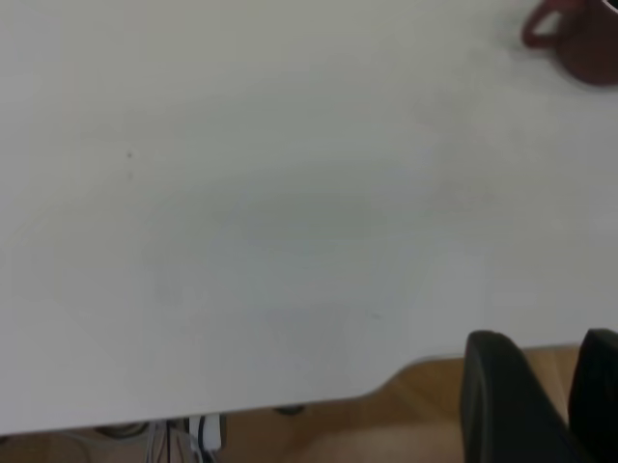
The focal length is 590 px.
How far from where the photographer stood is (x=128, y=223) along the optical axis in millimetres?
528

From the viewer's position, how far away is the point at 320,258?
50.7 cm

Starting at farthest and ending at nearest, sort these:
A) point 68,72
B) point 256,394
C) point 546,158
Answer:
point 68,72
point 546,158
point 256,394

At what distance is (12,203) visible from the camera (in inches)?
21.33

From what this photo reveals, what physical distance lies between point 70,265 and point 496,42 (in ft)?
1.458

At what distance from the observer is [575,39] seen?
0.525 meters

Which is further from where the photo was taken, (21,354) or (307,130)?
(307,130)

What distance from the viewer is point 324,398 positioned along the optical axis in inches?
18.24

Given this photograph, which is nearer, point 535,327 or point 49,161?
point 535,327

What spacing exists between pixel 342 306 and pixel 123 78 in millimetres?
313

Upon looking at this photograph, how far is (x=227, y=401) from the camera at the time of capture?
1.537 feet

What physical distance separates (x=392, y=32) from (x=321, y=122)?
0.122m

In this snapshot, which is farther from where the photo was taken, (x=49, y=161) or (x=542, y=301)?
(x=49, y=161)

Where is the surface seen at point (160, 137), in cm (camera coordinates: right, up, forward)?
(-14.5, 9.5, 55.8)

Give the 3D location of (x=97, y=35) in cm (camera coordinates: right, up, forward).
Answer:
(-22.0, 20.6, 60.3)

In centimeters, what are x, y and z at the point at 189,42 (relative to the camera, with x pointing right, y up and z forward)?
(-12.5, 19.6, 59.4)

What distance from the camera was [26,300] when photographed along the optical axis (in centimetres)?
50.8

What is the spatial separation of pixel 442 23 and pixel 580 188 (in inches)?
8.26

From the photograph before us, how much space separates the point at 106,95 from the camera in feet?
1.894

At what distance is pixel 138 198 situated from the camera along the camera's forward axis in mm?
537

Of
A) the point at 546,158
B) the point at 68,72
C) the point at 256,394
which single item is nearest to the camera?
the point at 256,394

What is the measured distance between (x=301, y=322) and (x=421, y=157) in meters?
0.185

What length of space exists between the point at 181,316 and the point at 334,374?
137 millimetres
